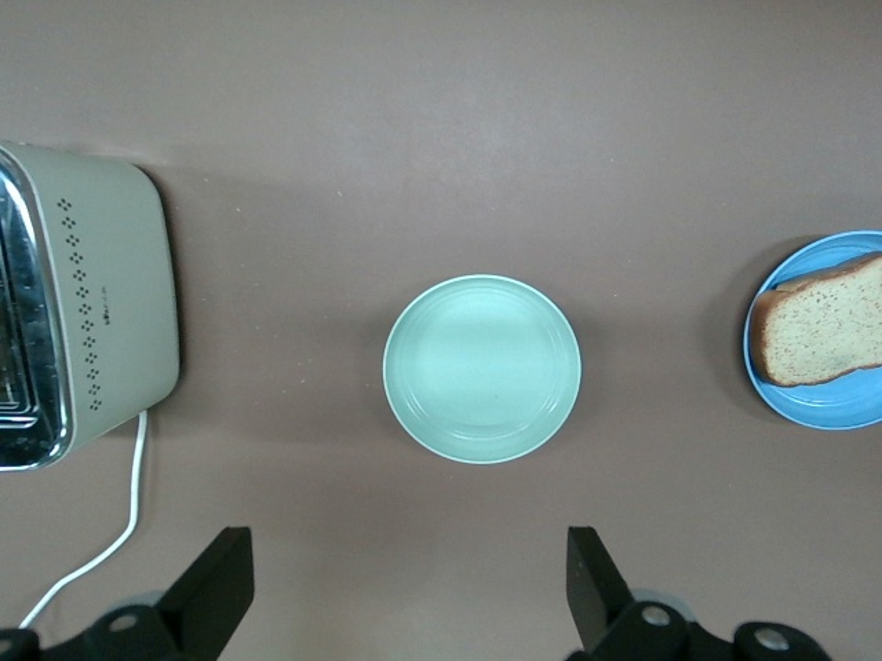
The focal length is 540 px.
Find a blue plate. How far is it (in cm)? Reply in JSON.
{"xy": [483, 364], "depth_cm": 55.6}
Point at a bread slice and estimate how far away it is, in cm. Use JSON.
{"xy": [816, 324], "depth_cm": 50.1}
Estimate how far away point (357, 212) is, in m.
0.533
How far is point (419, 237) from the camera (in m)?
0.535
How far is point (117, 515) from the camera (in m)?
0.620
